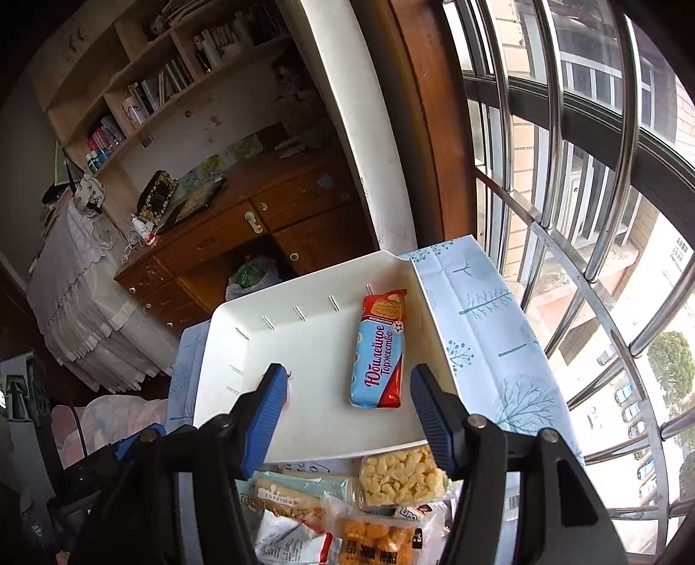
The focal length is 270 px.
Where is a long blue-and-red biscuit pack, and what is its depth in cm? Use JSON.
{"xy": [377, 369], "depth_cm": 30.3}
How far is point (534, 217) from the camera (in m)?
0.331
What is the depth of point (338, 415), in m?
0.319
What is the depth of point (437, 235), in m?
0.672
